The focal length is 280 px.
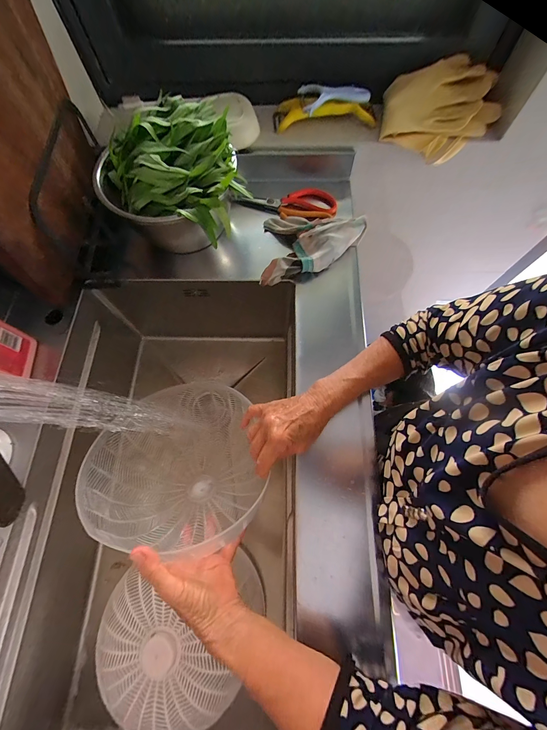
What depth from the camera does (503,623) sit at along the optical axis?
0.19 metres

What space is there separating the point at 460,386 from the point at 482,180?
61.6cm

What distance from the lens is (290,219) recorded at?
508 millimetres

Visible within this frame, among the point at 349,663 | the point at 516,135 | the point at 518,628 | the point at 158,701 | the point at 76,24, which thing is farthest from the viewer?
the point at 516,135

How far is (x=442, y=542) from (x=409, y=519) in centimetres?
4.5

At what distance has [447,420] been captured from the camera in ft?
0.88

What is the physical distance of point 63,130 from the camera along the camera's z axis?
1.407 feet

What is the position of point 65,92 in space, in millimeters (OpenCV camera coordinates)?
(-307, -402, 419)

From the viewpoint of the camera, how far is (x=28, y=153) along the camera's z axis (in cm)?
34.9

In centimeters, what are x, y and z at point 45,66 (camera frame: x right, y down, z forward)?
(-30.4, -39.7, 37.9)

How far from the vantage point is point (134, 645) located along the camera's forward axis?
0.38 metres

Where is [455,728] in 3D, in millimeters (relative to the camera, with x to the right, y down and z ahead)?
(140, 279, 218)

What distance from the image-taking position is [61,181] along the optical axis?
412 millimetres

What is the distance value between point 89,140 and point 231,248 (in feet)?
0.97

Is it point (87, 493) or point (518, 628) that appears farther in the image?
point (87, 493)

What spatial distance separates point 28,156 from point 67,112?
159mm

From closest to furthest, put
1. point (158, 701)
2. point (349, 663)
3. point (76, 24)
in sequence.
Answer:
point (349, 663) < point (158, 701) < point (76, 24)

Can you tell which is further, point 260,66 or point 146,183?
point 260,66

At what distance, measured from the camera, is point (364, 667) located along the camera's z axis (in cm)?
32.3

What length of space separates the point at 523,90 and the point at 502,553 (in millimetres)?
656

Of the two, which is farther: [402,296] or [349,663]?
[402,296]

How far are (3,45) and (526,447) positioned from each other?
2.047 ft

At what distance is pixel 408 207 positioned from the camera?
0.72 meters
